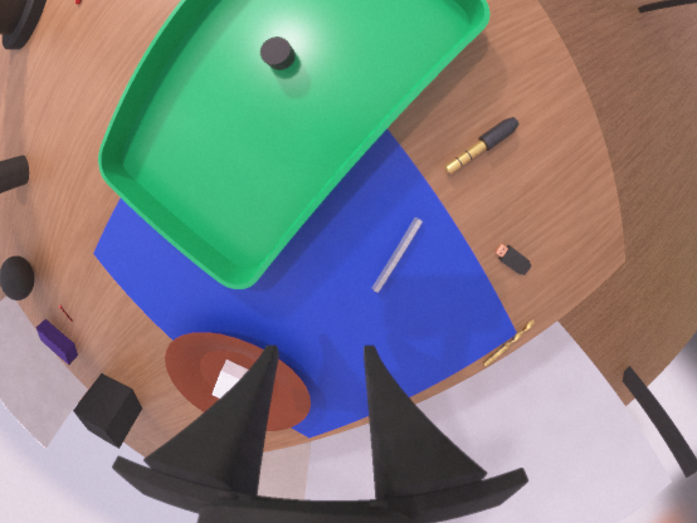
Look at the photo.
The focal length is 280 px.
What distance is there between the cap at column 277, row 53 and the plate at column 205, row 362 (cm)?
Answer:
approx. 24.9 cm
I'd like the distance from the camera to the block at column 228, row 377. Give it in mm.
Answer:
approx. 209 mm
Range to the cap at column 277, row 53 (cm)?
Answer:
approx. 11.3 cm
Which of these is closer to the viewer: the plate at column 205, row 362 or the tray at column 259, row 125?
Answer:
the tray
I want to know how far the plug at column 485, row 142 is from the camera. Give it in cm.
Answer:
approx. 14.1 cm
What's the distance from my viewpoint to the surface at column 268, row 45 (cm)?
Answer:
approx. 11.0 cm
